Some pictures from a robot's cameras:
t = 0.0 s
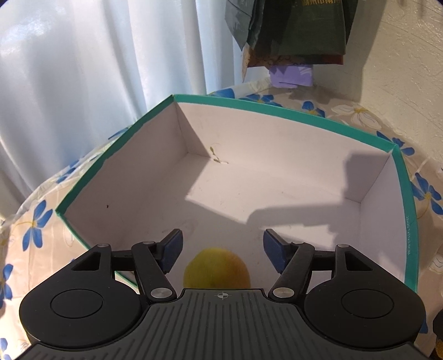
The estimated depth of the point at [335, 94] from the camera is 17 inches.
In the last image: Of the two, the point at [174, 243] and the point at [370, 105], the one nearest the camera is the point at [174, 243].
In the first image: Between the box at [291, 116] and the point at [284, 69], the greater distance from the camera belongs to the point at [284, 69].
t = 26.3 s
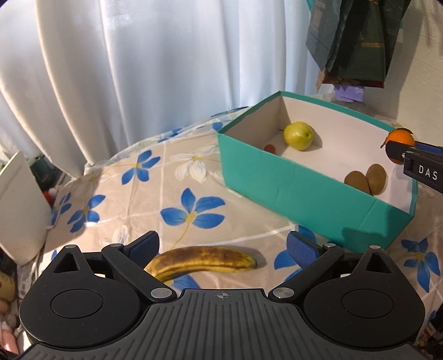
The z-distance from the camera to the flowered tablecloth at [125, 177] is 17 inches.
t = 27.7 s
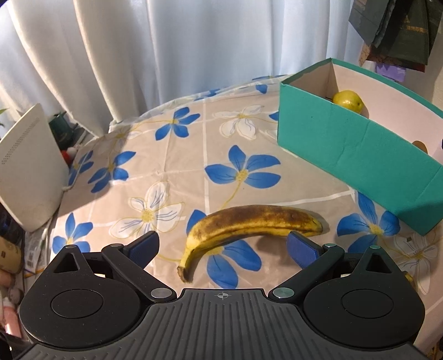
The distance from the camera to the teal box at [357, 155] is 9 inches.
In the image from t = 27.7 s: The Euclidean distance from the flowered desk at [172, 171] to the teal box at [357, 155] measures 11 inches.
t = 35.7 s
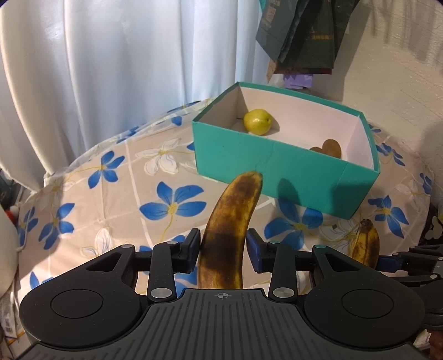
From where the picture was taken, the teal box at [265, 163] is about 12 inches away.
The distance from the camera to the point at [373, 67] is 17 inches.
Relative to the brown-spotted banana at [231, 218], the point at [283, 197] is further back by 7 inches.
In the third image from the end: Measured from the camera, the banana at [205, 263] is 10 inches away.
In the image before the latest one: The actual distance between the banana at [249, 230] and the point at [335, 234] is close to 4 inches.
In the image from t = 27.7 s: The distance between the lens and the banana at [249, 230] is 9 inches.
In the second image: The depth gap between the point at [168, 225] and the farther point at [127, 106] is 5 inches.
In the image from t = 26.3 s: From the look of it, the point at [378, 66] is 11 inches from the camera.
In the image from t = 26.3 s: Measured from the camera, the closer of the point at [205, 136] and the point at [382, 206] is the point at [382, 206].
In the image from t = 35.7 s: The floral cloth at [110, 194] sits 14 inches from the camera.
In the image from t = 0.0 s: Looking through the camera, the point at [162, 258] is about 4 inches away.
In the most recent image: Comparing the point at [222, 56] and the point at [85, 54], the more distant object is the point at [222, 56].
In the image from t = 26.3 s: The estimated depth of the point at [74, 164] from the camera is 19 inches.
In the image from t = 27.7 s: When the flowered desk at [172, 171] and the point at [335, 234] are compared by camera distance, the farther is the flowered desk at [172, 171].
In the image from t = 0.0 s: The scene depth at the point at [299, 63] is 12 inches.
